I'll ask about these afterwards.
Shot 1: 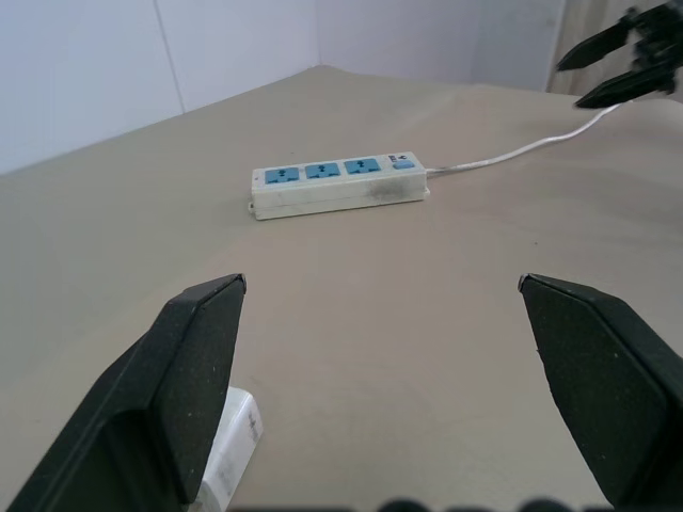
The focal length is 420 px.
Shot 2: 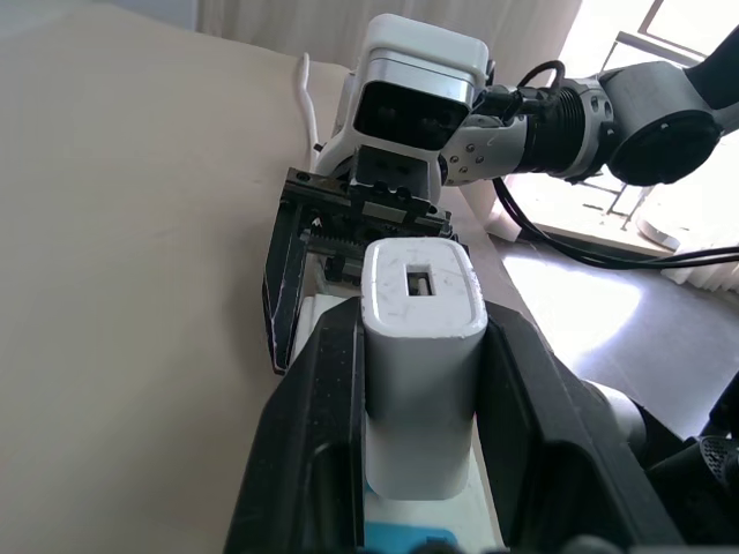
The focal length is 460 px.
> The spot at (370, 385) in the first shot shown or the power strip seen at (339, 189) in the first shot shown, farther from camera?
The power strip seen at (339, 189) in the first shot shown.
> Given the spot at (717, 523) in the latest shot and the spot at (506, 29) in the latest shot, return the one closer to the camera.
The spot at (717, 523) in the latest shot.
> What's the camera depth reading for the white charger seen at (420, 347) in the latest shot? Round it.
8 cm.
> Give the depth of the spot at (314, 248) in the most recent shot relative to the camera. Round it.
21 cm.
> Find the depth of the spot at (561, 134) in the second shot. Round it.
28 cm.
